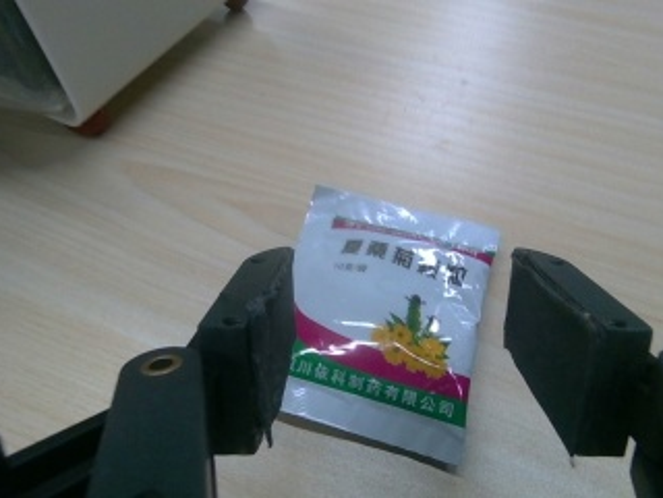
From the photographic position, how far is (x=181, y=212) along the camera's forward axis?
0.571ft

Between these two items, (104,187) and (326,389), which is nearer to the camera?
(326,389)

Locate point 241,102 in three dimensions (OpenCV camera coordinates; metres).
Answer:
(-0.042, -0.069, 0.214)

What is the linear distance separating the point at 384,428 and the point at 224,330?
71 mm

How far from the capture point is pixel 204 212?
17.4 cm

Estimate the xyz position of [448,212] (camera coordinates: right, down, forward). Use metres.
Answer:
(0.046, -0.014, 0.173)

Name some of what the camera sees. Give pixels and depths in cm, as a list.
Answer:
- small silver packet [392, 312]: 13.8 cm

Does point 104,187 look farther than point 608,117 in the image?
No

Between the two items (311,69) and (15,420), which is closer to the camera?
(15,420)

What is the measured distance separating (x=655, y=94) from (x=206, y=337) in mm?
258

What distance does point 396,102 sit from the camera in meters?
0.21

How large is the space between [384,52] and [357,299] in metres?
0.16

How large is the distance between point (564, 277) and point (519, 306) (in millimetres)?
13

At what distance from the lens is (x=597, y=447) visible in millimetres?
70

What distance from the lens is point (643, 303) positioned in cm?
14.8

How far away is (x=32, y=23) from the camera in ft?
0.48

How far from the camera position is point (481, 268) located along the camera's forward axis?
148 mm

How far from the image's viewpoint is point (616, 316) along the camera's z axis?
0.221 feet
